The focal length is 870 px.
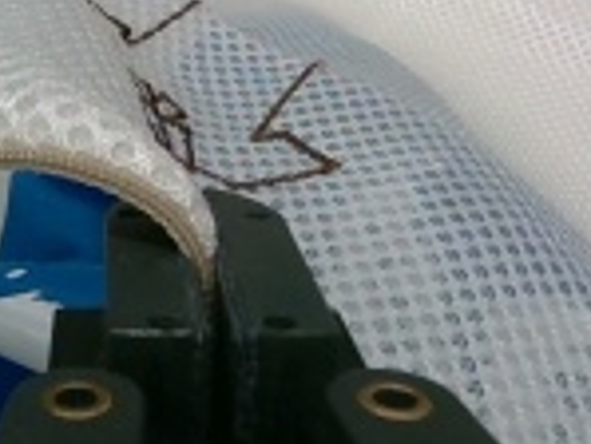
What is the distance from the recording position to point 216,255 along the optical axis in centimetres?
9.6

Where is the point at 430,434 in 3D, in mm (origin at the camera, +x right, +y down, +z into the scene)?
(10, 16, 70)

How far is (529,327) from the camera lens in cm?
15.6

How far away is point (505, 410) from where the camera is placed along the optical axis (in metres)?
0.15

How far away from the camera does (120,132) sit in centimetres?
9.9

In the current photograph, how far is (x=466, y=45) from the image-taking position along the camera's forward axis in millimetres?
303

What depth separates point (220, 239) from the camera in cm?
9.7

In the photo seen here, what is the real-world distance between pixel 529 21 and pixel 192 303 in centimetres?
25.2

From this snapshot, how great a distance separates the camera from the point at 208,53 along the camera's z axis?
22.1 cm

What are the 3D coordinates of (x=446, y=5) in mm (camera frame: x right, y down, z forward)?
(50, -75, 315)

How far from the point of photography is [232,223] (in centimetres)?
10.3

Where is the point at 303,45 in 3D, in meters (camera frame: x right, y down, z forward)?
(0.001, -0.058, 0.288)

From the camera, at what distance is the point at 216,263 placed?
9.5 cm
